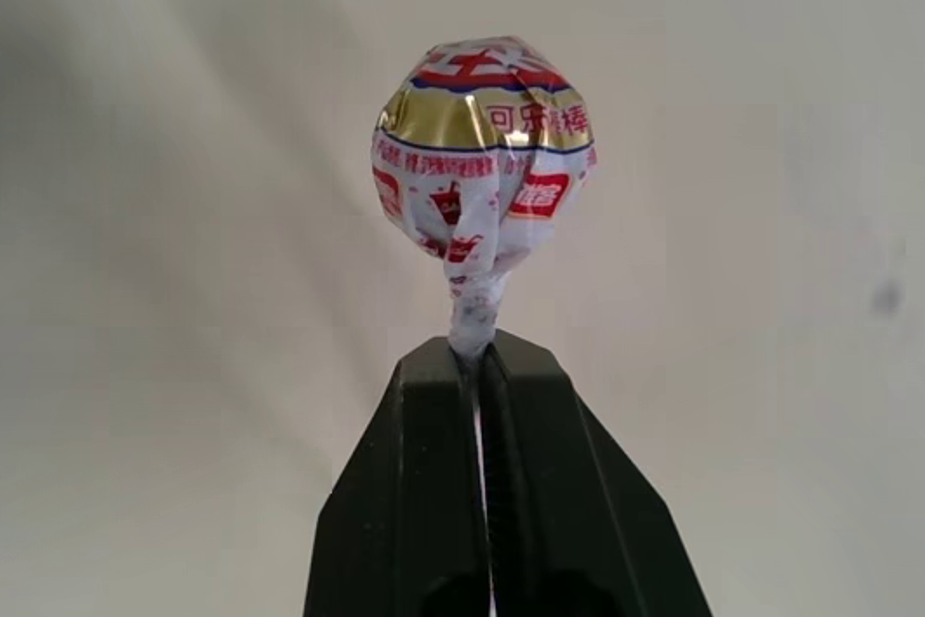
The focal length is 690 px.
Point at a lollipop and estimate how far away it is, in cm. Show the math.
Location: (484, 141)
Endpoints: (375, 130), (552, 234)
Size in pixels = √((552 - 375)² + (234 - 130)²) = 205 px
True size ≈ 2.6 cm
Distance = focal length · true size / size in pixels = 690 · 2.6 / 205 = 8.8 cm
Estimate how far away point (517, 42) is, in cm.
9.0
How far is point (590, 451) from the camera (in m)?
0.070
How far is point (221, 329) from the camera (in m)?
0.131
